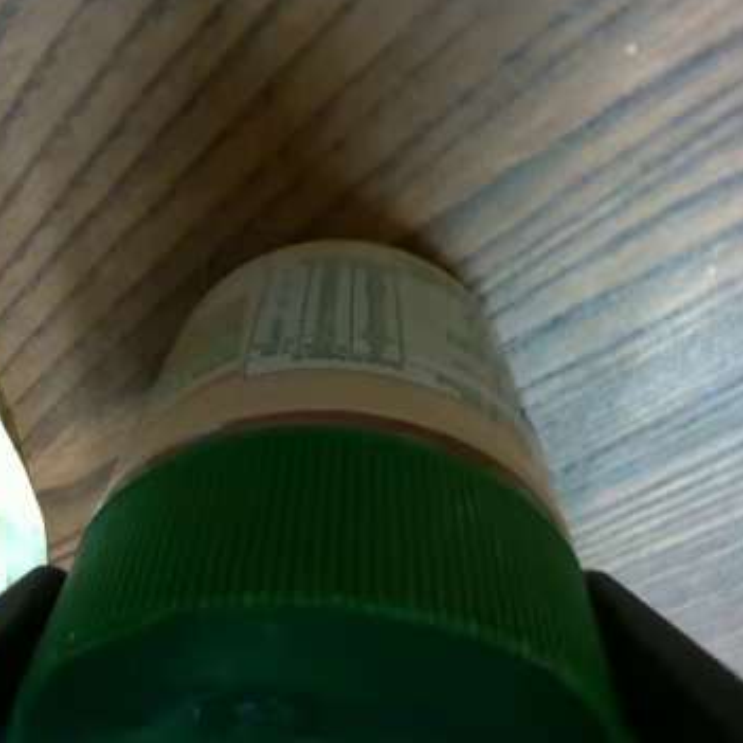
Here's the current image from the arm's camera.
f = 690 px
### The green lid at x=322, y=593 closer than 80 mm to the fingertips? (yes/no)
yes

